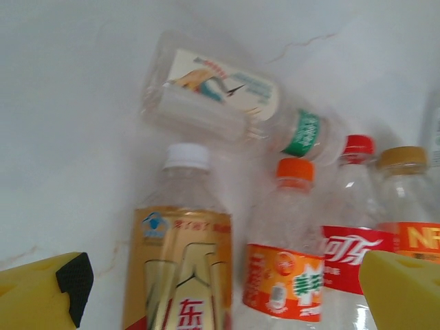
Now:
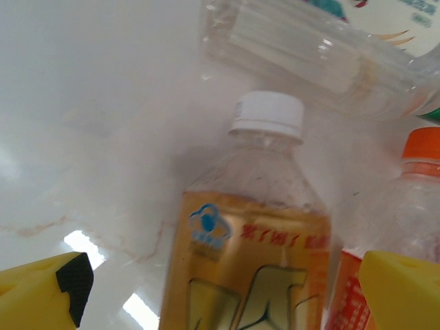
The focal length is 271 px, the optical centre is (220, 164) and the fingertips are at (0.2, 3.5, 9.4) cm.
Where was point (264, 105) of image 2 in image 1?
[183, 151]
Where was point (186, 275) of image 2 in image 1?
[142, 260]
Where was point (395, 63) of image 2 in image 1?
[254, 124]
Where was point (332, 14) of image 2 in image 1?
[215, 100]
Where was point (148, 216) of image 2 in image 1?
[106, 238]
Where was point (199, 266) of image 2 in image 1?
[150, 252]
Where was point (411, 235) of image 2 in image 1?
[289, 226]
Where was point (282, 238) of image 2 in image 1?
[199, 225]
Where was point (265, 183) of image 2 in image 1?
[187, 197]
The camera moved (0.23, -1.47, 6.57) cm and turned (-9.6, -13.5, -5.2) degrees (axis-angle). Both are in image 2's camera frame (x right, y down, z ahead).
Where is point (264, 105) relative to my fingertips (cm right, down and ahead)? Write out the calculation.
Match in image 1: (183, 151)
Lens distortion: small
Corrected for the turn = (183, 151) rotated by (9.6, 13.5, 5.2) degrees = (251, 104)
Disparity in x = 251 − 264 = -13 px
Pixels from centre = 251 − 220 = 31 px
Depth = (focal length × move right − pixels from centre × move ahead) ÷ disparity = (271 × 0.23 − 31 × 6.57) ÷ (-13) = (62.33 − 203.67) ÷ (-13) = -141.34 ÷ (-13) = 10.9 cm
Right of the camera = (x − centre x) × depth ÷ focal length = (264 − 220) × 10.9 ÷ 271 = 1.8 cm
Down from the camera = (y − centre y) × depth ÷ focal length = (105 − 164) × 10.9 ÷ 271 = -2.4 cm
Offset = (right, down, depth) − fingertips = (1.8, -2.4, 10.9) − (0.2, 3.5, 9.4) = (1.6, -5.9, 1.5) cm
Between the fingers? no
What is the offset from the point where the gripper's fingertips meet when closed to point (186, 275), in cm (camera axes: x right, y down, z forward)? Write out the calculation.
Match in image 1: (142, 260)
Lens distortion: small
Corrected for the turn = (142, 260) rotated by (9.6, 13.5, 5.2) degrees = (204, 204)
Disparity in y = 204 − 275 = -71 px
Pixels from centre = 204 − 164 = 40 px
Depth = (focal length × move down − pixels from centre × move ahead) ÷ disparity = (271 × (-1.47) − 40 × 6.57) ÷ (-71) = (-398.37 − 262.8) ÷ (-71) = -661.17 ÷ (-71) = 9.3 cm
Right of the camera = (x − centre x) × depth ÷ focal length = (186 − 220) × 9.3 ÷ 271 = -1.2 cm
Down from the camera = (y − centre y) × depth ÷ focal length = (275 − 164) × 9.3 ÷ 271 = 3.8 cm
Offset = (right, down, depth) − fingertips = (-1.2, 3.8, 9.3) − (0.2, 3.5, 9.4) = (-1.4, 0.3, -0.1) cm
Between the fingers? yes
